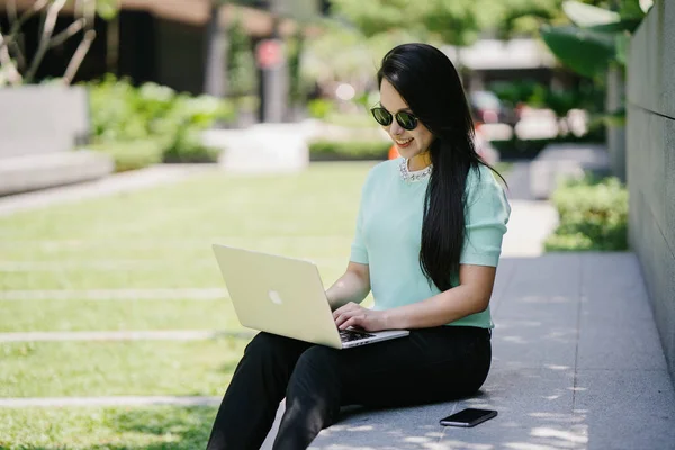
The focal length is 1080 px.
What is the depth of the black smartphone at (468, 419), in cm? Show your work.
Edges: (444, 417), (493, 417)
True size across the line of sight ≈ 17.1 cm
Apparent size = 493 − 444 = 49 px
Depth = focal length × true size ÷ apparent size = 1080 × 17.1 ÷ 49 = 376.9 cm
